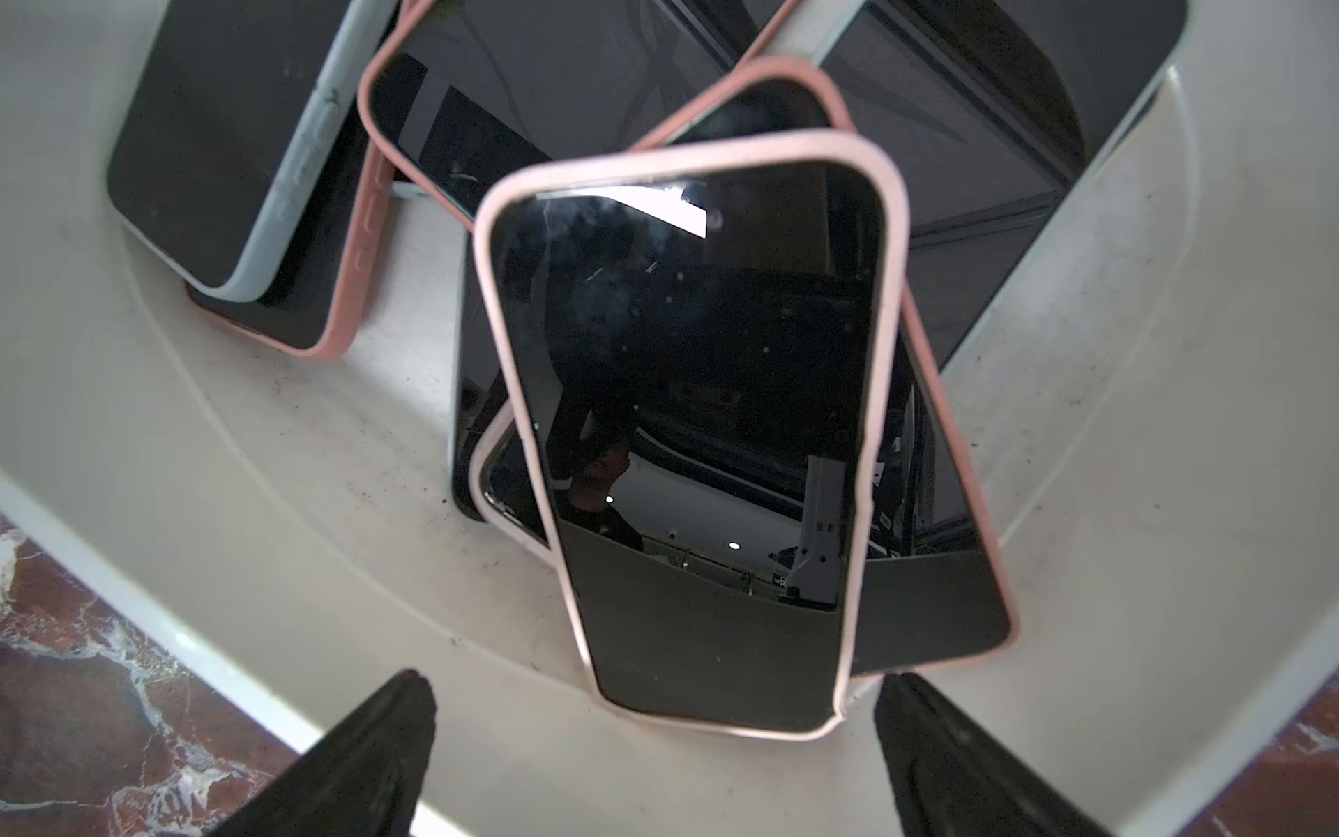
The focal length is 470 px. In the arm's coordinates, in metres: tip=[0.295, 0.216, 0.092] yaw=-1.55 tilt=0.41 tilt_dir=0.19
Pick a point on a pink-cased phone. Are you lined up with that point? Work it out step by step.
Pink-cased phone: pixel (820, 144)
Going straight down, the gripper lands at: (666, 615)
Offset right in the picture: about 0.025 m
Offset up in the picture: about 0.092 m
Picture right, in the arm's axes = (cos(yaw), sin(yaw)) = (cos(-1.55), sin(-1.55)) = (0.021, -1.000)
Picture up, in the arm's axes = (-sin(yaw), cos(yaw)) = (1.000, 0.021)
Move = offset right * picture right + offset up * picture up = 0.025 * (0.021, -1.000) + 0.092 * (1.000, 0.021) = (0.093, -0.023) m
Goal = tip + move = (0.295, 0.216) + (0.093, -0.023) = (0.388, 0.193) m
Length of the move = sqrt(0.093^2 + (-0.023)^2) = 0.096 m
Lined up (within 0.02 m)? 0.096 >= 0.02, so no
